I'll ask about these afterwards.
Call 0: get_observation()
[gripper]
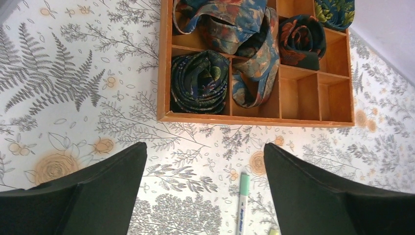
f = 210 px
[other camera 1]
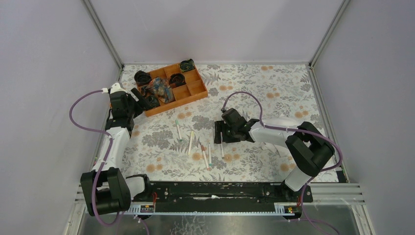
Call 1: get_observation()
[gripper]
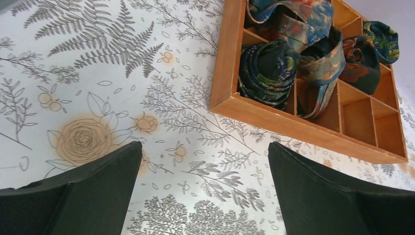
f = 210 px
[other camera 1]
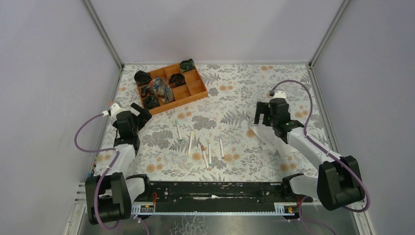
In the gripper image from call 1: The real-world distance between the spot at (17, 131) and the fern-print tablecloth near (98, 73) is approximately 7.9 centimeters.
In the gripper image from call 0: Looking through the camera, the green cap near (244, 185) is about 32.3 centimeters away.
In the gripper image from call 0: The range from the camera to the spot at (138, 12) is 29.2 centimeters.
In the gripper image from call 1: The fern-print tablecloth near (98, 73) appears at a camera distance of 20.1 centimeters.
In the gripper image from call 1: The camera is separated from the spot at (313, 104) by 28.4 centimeters.
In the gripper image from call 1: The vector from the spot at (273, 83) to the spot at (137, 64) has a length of 14.4 centimeters.
